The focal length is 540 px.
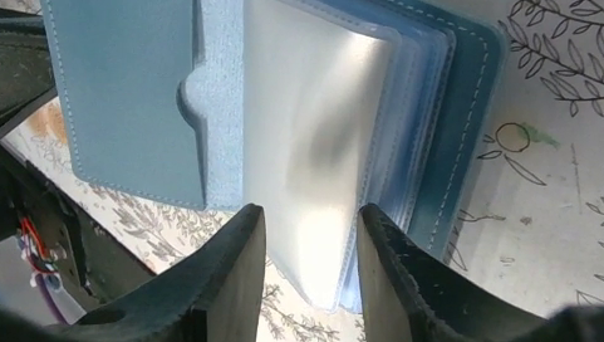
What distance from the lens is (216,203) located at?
210mm

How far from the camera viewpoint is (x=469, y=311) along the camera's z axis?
77mm

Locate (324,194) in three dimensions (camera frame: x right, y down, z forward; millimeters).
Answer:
(6, 6, 154)

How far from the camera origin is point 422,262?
101 millimetres

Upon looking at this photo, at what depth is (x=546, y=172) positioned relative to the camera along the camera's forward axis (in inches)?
5.16

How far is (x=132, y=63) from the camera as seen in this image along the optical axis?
18.1 centimetres

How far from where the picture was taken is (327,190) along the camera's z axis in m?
0.153

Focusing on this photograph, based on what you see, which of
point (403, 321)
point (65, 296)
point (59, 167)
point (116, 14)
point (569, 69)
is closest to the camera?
point (403, 321)

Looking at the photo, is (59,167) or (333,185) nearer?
(333,185)

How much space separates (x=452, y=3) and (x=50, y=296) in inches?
18.99

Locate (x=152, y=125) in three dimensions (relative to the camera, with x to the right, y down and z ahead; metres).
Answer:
(-0.053, -0.016, 0.193)

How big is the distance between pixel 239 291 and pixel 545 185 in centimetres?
8.0

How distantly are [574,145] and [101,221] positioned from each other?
0.302 m

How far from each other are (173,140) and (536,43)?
0.125m

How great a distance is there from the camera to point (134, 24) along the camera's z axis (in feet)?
0.566

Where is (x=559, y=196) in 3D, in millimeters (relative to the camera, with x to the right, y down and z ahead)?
(63, 6, 132)

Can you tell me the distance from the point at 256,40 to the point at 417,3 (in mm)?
46

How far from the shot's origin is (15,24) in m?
0.195

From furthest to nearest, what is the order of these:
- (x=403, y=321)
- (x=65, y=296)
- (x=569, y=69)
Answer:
(x=65, y=296), (x=569, y=69), (x=403, y=321)

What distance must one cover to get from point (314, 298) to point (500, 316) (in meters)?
0.106

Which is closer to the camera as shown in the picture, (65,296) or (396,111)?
(396,111)

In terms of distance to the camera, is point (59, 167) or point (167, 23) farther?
point (59, 167)

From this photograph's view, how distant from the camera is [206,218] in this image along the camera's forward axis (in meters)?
0.255
